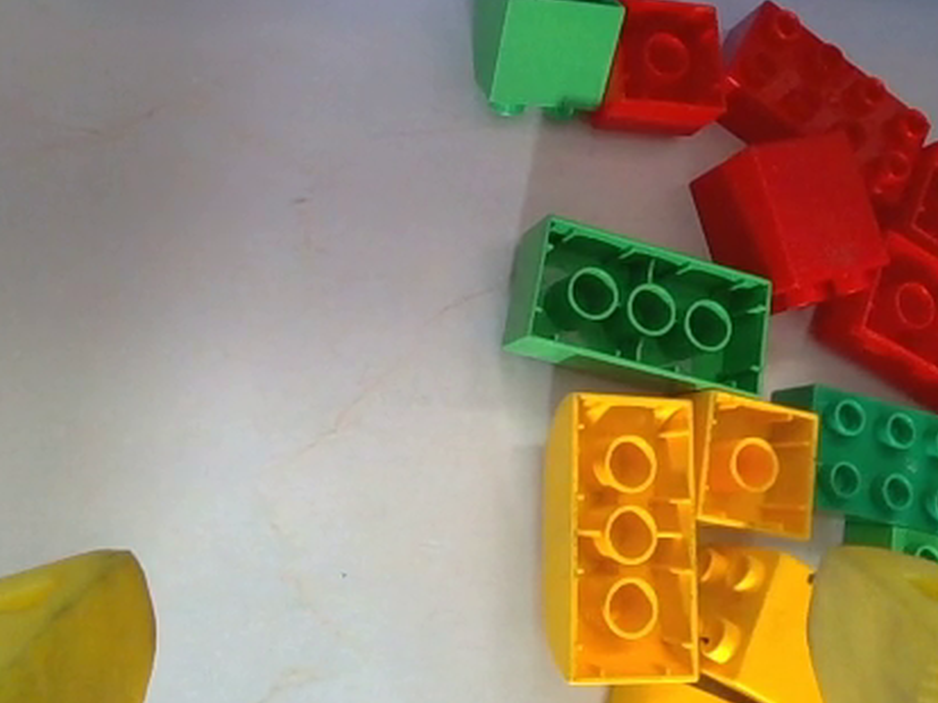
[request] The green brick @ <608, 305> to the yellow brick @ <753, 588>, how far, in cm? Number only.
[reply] 7.3
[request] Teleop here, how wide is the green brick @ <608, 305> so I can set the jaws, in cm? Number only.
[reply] 3.4
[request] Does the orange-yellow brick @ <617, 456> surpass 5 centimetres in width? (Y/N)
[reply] N
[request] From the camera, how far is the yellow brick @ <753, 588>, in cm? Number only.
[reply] 20.5
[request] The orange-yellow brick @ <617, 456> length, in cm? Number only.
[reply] 6.4
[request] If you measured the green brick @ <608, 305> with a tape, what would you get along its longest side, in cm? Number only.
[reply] 6.6
